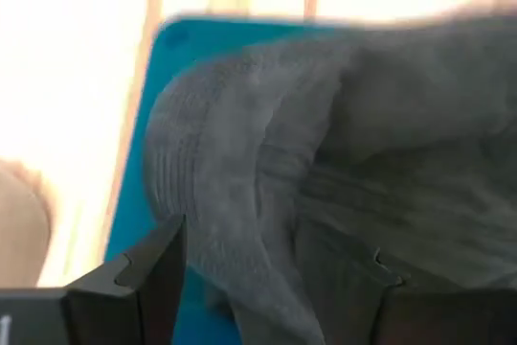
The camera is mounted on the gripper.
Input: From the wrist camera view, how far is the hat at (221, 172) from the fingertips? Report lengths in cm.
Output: 3.7 cm
